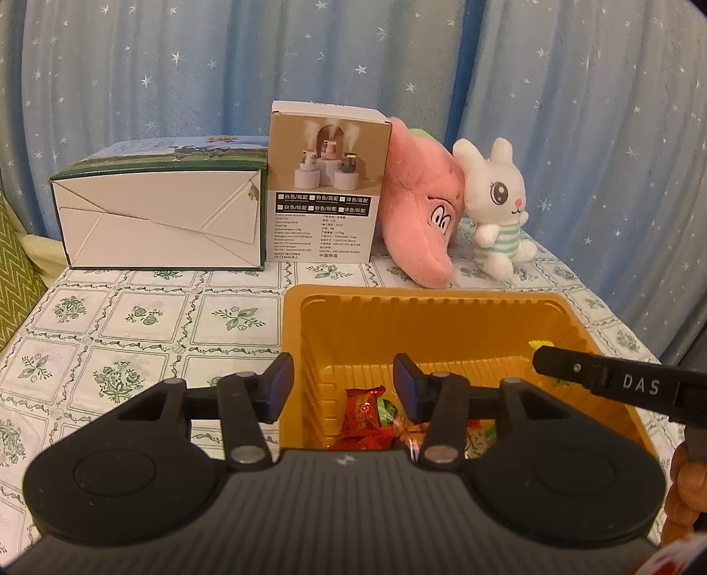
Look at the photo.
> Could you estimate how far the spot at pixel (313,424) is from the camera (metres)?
Looks like 0.200 m.
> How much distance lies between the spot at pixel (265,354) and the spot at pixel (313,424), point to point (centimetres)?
That's roughly 9.7 cm.
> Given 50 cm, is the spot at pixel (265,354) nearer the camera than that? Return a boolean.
True
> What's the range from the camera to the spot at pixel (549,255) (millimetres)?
About 538 mm from the camera.
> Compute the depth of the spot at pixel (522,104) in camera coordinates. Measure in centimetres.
It's roughly 49.9 cm from the lens.
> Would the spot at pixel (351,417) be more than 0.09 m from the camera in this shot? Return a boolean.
True
